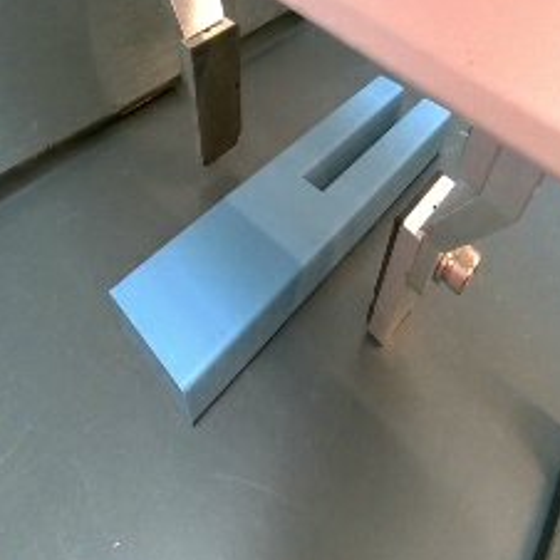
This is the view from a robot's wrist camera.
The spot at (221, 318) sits 114 mm from the camera.
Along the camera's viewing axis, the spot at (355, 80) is 224 mm out.
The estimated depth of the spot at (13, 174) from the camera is 166 mm.
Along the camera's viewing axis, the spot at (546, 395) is 121 mm out.
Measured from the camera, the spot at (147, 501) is 101 mm away.
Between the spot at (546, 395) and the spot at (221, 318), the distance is 102 mm.
